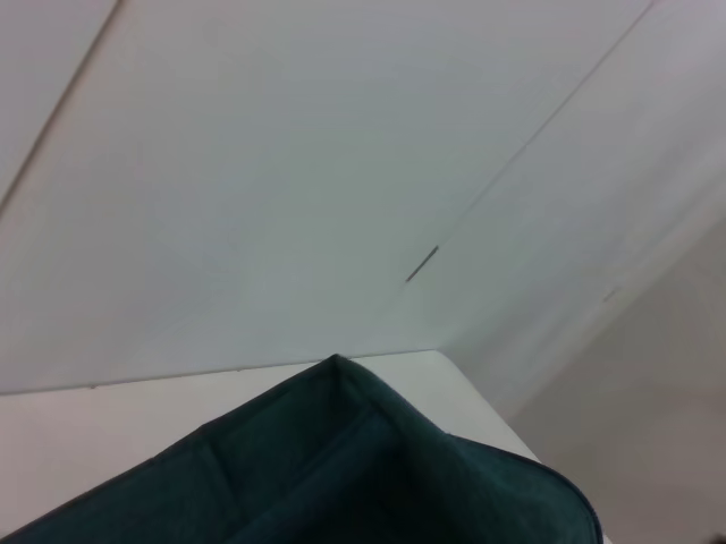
**Work out how far the surface at (x=87, y=349) is from the camera's viewpoint. I need it in inches. Answer in a sentence.**
I'd say 15 in.

**If you stretched a string from the surface at (x=98, y=171) straight to the surface at (x=87, y=349), how long would it be (inches)? Tell me briefly.**
Roughly 5 in in a straight line.

**Checking: how far is the surface at (x=168, y=129) from my camera right now (inches)? Tell me briefly.**
Around 12 in.

**the surface at (x=497, y=179) further than 40 in from cam**
Nope.

